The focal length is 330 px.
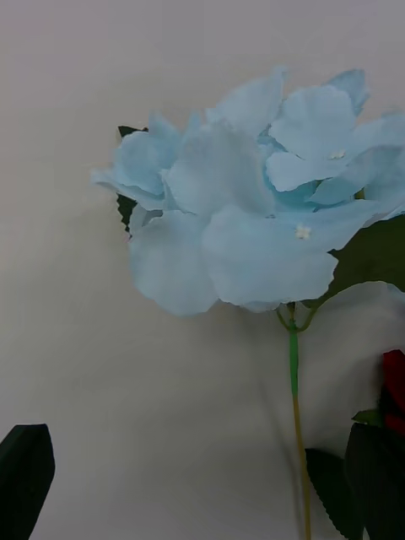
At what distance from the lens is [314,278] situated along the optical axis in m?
0.085

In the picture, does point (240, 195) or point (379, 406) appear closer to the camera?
point (240, 195)

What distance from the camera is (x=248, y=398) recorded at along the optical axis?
0.200 m

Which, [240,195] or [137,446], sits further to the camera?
[137,446]

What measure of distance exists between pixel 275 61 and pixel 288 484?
0.258 meters

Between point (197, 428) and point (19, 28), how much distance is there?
25.0 centimetres

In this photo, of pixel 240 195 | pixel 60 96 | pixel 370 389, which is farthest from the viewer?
pixel 370 389

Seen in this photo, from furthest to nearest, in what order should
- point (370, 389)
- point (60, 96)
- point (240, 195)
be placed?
point (370, 389)
point (60, 96)
point (240, 195)

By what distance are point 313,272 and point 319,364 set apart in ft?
0.451

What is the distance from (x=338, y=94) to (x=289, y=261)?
7.1 cm

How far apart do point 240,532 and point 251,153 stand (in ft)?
0.733

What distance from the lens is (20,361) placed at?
7.41 inches

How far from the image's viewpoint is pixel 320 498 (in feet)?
0.647

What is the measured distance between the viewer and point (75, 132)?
0.186 metres

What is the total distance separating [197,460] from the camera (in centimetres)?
19.9

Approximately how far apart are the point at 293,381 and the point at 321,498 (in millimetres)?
71

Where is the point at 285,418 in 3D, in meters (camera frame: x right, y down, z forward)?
(0.052, 0.092, 0.203)

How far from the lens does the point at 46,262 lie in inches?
7.38

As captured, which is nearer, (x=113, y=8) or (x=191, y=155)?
(x=191, y=155)

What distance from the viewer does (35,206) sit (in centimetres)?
18.6

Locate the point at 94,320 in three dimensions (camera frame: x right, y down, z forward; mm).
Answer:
(-61, 29, 191)

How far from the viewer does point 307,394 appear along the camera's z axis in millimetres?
203

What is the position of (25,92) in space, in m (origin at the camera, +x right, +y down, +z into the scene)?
(-0.098, -0.099, 0.183)
